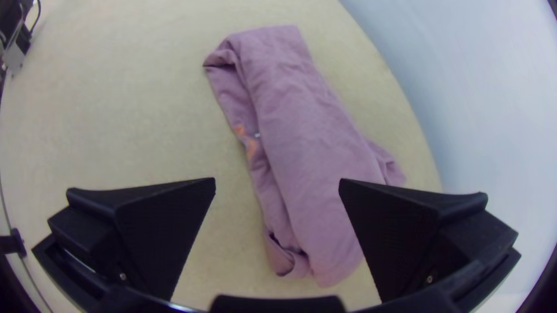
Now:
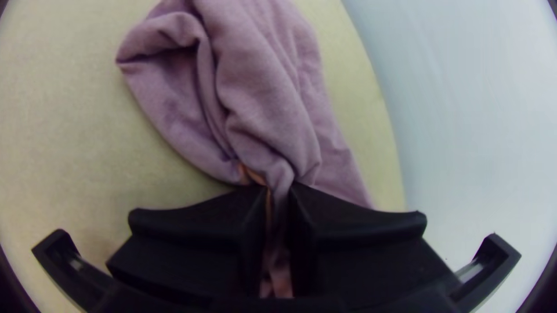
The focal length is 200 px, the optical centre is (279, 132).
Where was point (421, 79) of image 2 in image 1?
[417, 46]
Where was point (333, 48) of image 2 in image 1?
[334, 46]
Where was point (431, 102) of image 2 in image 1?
[431, 63]
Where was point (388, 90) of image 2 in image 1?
[395, 63]
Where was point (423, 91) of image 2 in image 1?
[422, 56]
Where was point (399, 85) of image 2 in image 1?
[402, 57]
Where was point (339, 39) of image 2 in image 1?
[339, 37]
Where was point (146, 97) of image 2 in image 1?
[232, 98]
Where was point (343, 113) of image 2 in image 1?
[348, 88]
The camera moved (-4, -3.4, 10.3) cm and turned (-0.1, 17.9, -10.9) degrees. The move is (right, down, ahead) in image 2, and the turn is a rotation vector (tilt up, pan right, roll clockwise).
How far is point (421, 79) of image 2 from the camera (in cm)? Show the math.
In image 1: (417, 46)
Lens distortion: too large to triangulate
Estimated depth ≈ 25.1 cm
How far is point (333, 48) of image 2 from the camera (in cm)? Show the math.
In image 1: (334, 46)
Lens distortion: too large to triangulate
Estimated depth ≈ 20.1 cm
